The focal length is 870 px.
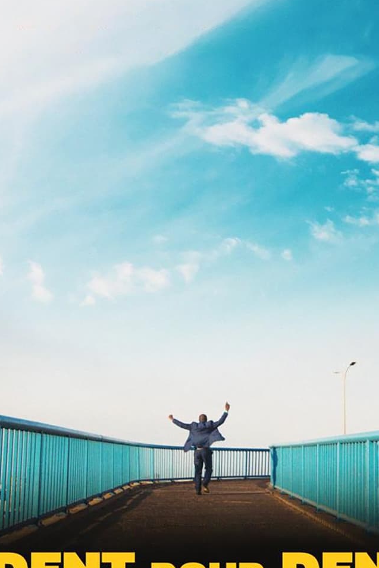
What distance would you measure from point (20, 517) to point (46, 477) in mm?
1557

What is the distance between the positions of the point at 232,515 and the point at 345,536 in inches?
154

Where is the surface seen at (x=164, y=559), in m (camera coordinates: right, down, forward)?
(-0.23, 2.58, 8.19)

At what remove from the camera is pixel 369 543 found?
9.13 m

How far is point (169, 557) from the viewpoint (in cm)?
834

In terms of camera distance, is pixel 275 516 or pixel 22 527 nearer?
pixel 22 527

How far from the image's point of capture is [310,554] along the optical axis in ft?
28.3

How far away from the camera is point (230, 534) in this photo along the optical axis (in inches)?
422

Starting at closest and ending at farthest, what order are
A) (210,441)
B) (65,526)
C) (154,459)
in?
(65,526) → (210,441) → (154,459)

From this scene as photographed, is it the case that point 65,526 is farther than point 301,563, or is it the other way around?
point 65,526

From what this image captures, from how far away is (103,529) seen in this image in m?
11.0

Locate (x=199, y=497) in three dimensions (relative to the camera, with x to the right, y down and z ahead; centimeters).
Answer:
(21, 467, 1908)

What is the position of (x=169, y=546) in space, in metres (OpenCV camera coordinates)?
(-0.21, 2.77, 9.24)

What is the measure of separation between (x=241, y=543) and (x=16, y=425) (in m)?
2.79

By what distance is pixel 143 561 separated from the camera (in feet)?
26.3

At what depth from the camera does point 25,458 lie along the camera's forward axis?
990 centimetres

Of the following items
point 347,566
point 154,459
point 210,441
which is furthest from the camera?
point 154,459

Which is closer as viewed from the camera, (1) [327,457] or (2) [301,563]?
(2) [301,563]

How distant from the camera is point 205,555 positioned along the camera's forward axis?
8432 mm

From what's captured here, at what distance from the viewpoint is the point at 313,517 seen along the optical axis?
42.4ft

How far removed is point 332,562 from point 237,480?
2232 cm

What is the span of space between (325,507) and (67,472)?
12.7 feet

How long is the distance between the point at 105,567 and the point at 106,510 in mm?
6895
